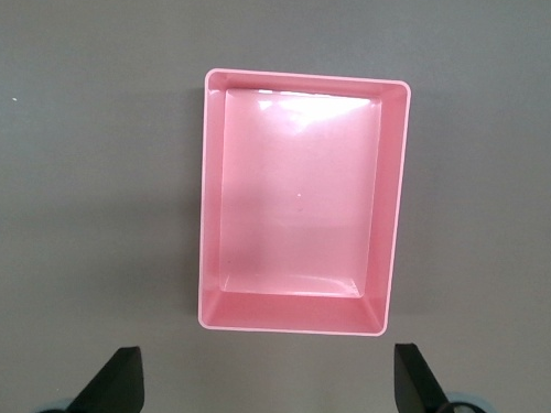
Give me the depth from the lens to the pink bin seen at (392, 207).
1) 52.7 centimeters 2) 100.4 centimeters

1

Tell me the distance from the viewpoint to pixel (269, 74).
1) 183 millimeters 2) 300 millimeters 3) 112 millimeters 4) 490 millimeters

4

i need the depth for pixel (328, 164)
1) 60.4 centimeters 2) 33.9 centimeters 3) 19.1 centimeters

1

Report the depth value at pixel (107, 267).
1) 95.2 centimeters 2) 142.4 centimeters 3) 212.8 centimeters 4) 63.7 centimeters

4

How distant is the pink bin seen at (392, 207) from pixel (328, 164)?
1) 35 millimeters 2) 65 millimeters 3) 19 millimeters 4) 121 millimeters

4

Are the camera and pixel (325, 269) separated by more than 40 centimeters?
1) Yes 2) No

1

